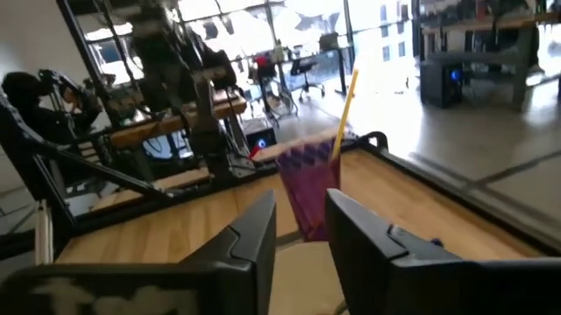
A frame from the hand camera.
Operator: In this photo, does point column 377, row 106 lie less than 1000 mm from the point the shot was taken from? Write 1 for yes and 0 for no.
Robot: 0
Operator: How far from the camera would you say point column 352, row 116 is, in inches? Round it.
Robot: Depth: 139 in.
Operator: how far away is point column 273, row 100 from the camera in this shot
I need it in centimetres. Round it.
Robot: Looks like 401 cm.
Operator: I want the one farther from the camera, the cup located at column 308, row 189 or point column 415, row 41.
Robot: Point column 415, row 41 lies farther out.
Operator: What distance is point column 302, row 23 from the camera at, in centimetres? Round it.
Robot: The depth is 436 cm.
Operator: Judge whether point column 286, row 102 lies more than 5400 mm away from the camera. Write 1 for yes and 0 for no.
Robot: 0
